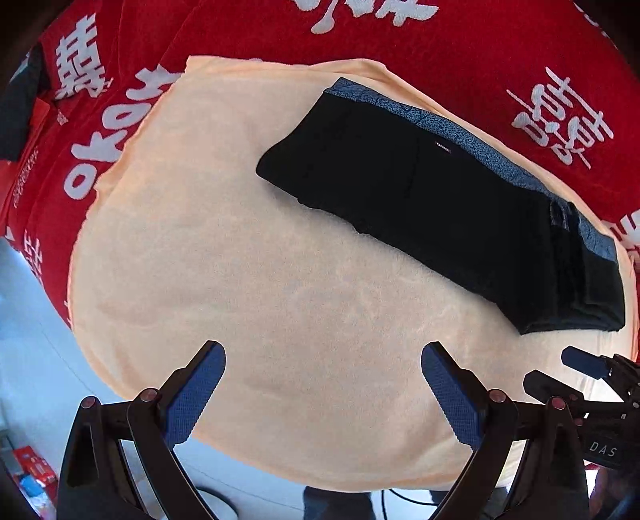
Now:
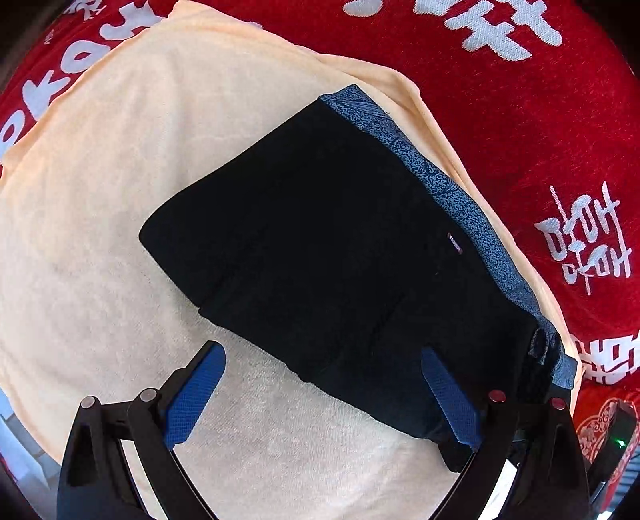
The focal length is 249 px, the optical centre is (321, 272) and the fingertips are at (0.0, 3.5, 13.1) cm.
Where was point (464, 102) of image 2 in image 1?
[413, 59]
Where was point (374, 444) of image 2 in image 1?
[443, 302]
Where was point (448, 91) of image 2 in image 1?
[401, 57]
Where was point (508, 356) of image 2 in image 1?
[534, 235]
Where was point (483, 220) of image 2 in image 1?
[459, 128]
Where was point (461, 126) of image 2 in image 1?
[420, 75]
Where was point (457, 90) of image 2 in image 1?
[406, 54]
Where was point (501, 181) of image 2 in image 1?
[463, 99]
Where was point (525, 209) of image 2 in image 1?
[495, 114]
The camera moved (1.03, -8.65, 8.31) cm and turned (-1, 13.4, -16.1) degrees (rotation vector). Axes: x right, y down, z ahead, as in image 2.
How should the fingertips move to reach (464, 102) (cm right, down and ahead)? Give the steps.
In image 1: (413, 59)
Lens distortion: too large to triangulate
Depth ≈ 15.9 cm
Right of the camera ≈ 13.2 cm
Down from the camera ≈ -15.7 cm
Offset = (right, down, depth) − fingertips = (13.2, -15.7, 15.9) − (0.0, 3.5, 13.1) = (13.2, -19.2, 2.8) cm
Between the fingers? no
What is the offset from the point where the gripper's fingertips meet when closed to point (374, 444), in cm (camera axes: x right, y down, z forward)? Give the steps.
In image 1: (443, 302)
Lens distortion: too large to triangulate
Depth ≈ 14.6 cm
Right of the camera ≈ 3.9 cm
Down from the camera ≈ 12.5 cm
Offset = (right, down, depth) − fingertips = (3.9, 12.5, 14.6) − (0.0, 3.5, 13.1) = (3.9, 9.0, 1.5) cm
Between the fingers? no
